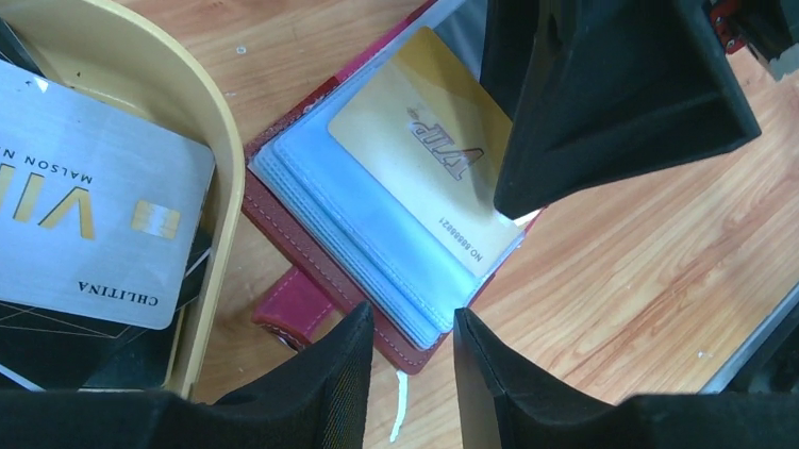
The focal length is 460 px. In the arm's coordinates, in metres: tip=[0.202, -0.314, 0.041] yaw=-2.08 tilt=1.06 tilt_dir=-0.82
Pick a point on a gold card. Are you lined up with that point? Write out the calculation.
Gold card: pixel (421, 127)
Going straight down, the gripper lands at: (385, 315)
Gap right in the image ~ 0.009 m
Gap up in the image ~ 0.072 m
Image right, in the arm's axes = (cos(yaw), sin(yaw)) = (cos(-2.08), sin(-2.08)) = (-0.487, -0.873)
Image up, in the arm's axes = (-sin(yaw), cos(yaw)) = (0.873, -0.487)
Move = gap right * image right + gap up * image up = 0.009 * (-0.487, -0.873) + 0.072 * (0.873, -0.487) = (0.058, -0.043) m
Target = tip + move = (0.202, -0.314) + (0.058, -0.043) = (0.260, -0.357) m
Length of the move = sqrt(0.058**2 + (-0.043)**2) = 0.072 m
Lined up (within 0.02 m)? 0.072 >= 0.02, so no
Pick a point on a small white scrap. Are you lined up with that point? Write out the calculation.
Small white scrap: pixel (402, 377)
Going straight down, the gripper lands at: (385, 315)
Gap right in the image ~ 0.013 m
Gap up in the image ~ -0.025 m
Image right, in the arm's axes = (cos(yaw), sin(yaw)) = (cos(-2.08), sin(-2.08)) = (-0.487, -0.873)
Image up, in the arm's axes = (-sin(yaw), cos(yaw)) = (0.873, -0.487)
Move = gap right * image right + gap up * image up = 0.013 * (-0.487, -0.873) + (-0.025) * (0.873, -0.487) = (-0.028, 0.001) m
Target = tip + move = (0.202, -0.314) + (-0.028, 0.001) = (0.174, -0.313) m
Length of the move = sqrt((-0.028)**2 + 0.001**2) = 0.028 m
Lined up (within 0.02 m)? 0.028 >= 0.02, so no
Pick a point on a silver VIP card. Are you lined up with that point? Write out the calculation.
Silver VIP card: pixel (83, 183)
Going straight down, the gripper lands at: (385, 315)
Gap right in the image ~ -0.092 m
Gap up in the image ~ 0.032 m
Image right, in the arm's axes = (cos(yaw), sin(yaw)) = (cos(-2.08), sin(-2.08)) = (-0.487, -0.873)
Image up, in the arm's axes = (-sin(yaw), cos(yaw)) = (0.873, -0.487)
Move = gap right * image right + gap up * image up = -0.092 * (-0.487, -0.873) + 0.032 * (0.873, -0.487) = (0.073, 0.065) m
Target = tip + move = (0.202, -0.314) + (0.073, 0.065) = (0.275, -0.249) m
Length of the move = sqrt(0.073**2 + 0.065**2) = 0.098 m
Lined up (within 0.02 m)? 0.098 >= 0.02, so no
